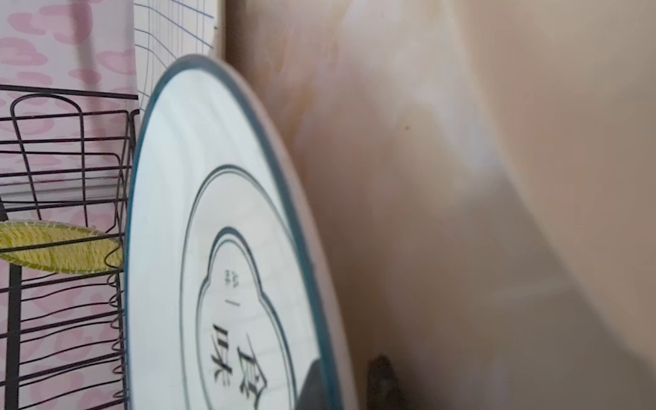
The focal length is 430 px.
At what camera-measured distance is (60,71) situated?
1.711 feet

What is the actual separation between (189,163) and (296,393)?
0.09m

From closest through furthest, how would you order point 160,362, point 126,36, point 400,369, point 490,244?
point 490,244, point 400,369, point 160,362, point 126,36

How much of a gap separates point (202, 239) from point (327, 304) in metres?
0.10

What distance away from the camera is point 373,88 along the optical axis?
95 millimetres

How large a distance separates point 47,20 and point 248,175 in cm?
44.9

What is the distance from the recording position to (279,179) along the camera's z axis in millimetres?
92

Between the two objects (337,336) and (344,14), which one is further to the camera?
(344,14)

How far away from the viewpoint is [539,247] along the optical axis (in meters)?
0.06

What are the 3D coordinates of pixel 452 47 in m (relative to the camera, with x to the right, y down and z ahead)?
(0.023, -0.027, 0.073)

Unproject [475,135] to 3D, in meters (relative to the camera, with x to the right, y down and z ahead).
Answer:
(0.026, -0.011, 0.071)

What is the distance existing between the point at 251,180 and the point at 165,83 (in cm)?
6.5

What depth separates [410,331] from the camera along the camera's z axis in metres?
0.09

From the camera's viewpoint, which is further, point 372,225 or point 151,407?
point 151,407

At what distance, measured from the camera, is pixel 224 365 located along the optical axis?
6.51 inches

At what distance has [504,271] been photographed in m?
0.07

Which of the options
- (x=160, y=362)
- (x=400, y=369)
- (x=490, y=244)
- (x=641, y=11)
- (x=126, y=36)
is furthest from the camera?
(x=126, y=36)

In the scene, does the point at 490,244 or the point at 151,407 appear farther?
the point at 151,407

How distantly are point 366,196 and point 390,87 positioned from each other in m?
0.03

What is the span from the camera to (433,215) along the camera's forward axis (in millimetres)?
83

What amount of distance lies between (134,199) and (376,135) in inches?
6.29

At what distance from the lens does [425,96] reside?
8.1 cm

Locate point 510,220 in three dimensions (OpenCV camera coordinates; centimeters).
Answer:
(2.9, 0.2, 6.7)
